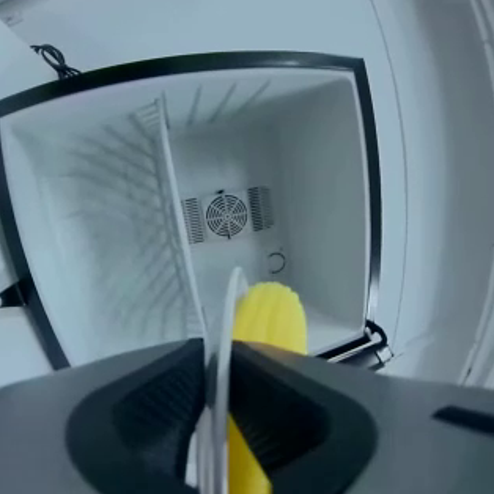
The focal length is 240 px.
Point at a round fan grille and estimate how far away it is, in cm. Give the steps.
Pixel: (228, 213)
Opposite edges: (206, 217), (247, 217)
Span in the image = 247 - 206 = 41 px
Actual span ≈ 8.0 cm
Depth = focal length · actual span / span in the image = 240 · 8.0 / 41 = 46.8 cm
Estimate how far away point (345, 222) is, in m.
0.318
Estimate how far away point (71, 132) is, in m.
0.278
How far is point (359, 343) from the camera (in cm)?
30.8
